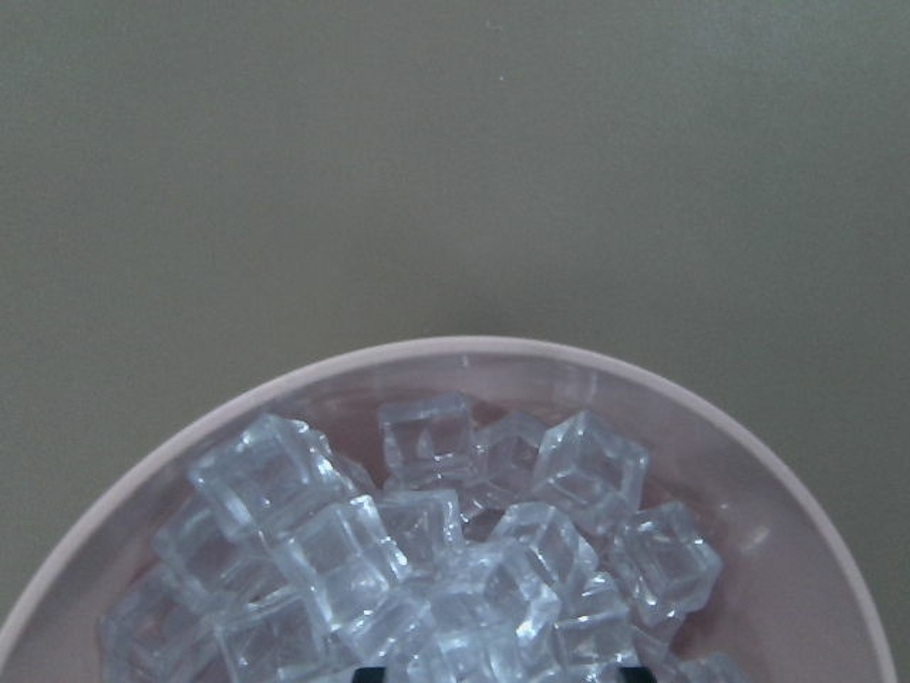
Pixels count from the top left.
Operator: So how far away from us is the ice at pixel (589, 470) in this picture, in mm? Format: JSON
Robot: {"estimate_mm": 179}
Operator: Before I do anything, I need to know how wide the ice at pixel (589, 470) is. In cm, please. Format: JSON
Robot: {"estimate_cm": 3.2}
